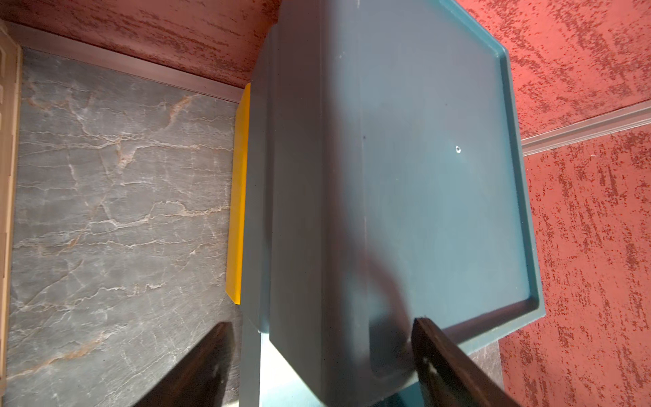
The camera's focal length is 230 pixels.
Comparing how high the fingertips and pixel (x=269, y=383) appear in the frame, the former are higher.
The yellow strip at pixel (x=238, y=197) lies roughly 169 millimetres from the fingertips.
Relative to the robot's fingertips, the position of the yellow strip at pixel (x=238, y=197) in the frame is higher.
